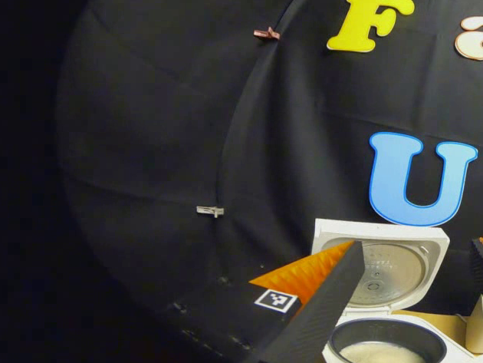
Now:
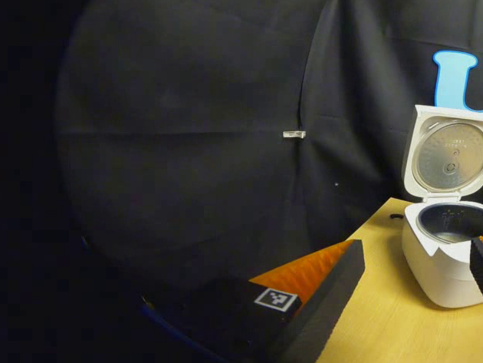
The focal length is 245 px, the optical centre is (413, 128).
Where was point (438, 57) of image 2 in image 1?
[376, 140]
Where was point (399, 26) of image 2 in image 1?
[333, 98]
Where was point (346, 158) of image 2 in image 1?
[267, 246]
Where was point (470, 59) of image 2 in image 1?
[414, 143]
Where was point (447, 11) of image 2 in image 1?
[392, 80]
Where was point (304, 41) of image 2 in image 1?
[229, 104]
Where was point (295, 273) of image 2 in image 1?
on the gripper
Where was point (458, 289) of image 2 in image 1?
out of view
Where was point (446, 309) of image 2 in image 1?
out of view
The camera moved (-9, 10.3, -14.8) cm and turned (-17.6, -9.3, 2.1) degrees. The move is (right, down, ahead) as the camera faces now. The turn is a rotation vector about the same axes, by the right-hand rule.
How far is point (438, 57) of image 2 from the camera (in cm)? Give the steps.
In image 1: (376, 140)
Lens distortion: too large to triangulate
Depth by eye ≈ 85.4 cm
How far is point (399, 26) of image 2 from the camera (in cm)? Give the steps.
In image 1: (333, 98)
Lens distortion: too large to triangulate
Depth by eye ≈ 85.8 cm
